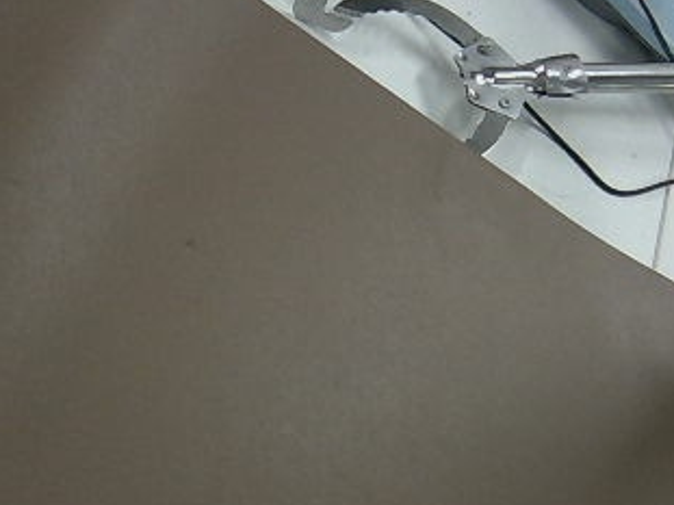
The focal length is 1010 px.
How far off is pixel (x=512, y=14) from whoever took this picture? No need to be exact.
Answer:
Its depth is about 26 inches.
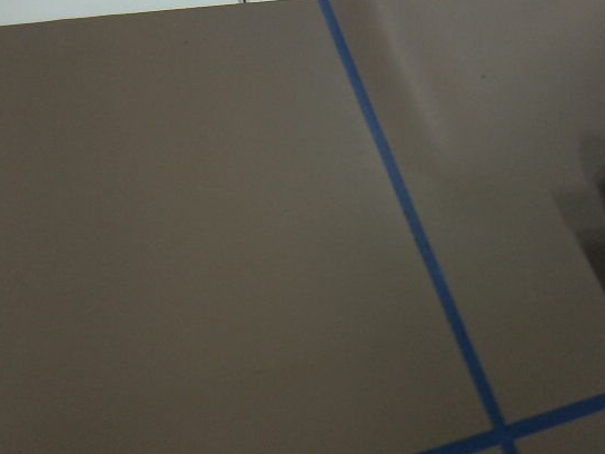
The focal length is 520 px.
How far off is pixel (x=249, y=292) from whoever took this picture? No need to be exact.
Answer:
Its depth is about 14 inches.
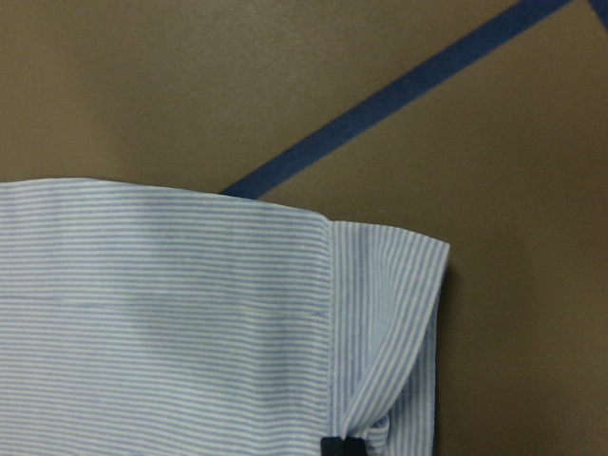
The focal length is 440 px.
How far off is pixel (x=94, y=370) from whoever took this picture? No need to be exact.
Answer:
Its depth is about 7 inches.
